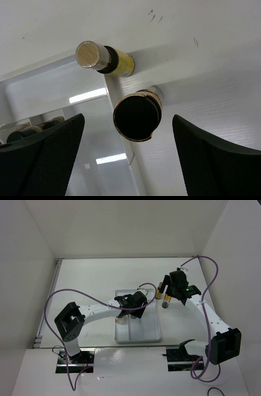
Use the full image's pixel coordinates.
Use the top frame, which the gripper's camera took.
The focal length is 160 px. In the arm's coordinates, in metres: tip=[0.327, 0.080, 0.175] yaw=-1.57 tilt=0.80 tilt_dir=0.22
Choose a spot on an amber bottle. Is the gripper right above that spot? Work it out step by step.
Amber bottle: pixel (136, 116)
Where the gripper would land: (127, 117)
Offset right in the picture: about 0.010 m
Offset up in the picture: about 0.004 m
Picture right, in the arm's axes = (cos(yaw), sin(yaw)) = (cos(-1.57), sin(-1.57)) = (0.001, -1.000)
Picture up, in the arm's axes = (-sin(yaw), cos(yaw)) = (1.000, 0.001)
Move = offset right * picture right + offset up * picture up = 0.010 * (0.001, -1.000) + 0.004 * (1.000, 0.001) = (0.004, -0.010) m
New position = tip + move = (0.327, 0.080) + (0.004, -0.010) = (0.331, 0.070) m
Length of the move = sqrt(0.004^2 + (-0.010)^2) = 0.011 m
Lined up (within 0.02 m)? 0.011 < 0.02, so yes
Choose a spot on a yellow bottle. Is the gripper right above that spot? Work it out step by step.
Yellow bottle: pixel (118, 63)
Where the gripper would land: (127, 117)
Offset right in the picture: about -0.029 m
Offset up in the picture: about 0.056 m
Picture right, in the arm's axes = (cos(yaw), sin(yaw)) = (cos(-1.57), sin(-1.57)) = (0.001, -1.000)
Picture up, in the arm's axes = (-sin(yaw), cos(yaw)) = (1.000, 0.001)
Move = offset right * picture right + offset up * picture up = -0.029 * (0.001, -1.000) + 0.056 * (1.000, 0.001) = (0.056, 0.029) m
New position = tip + move = (0.327, 0.080) + (0.056, 0.029) = (0.383, 0.109) m
Length of the move = sqrt(0.056^2 + 0.029^2) = 0.063 m
Lined up (within 0.02 m)? 0.063 >= 0.02, so no
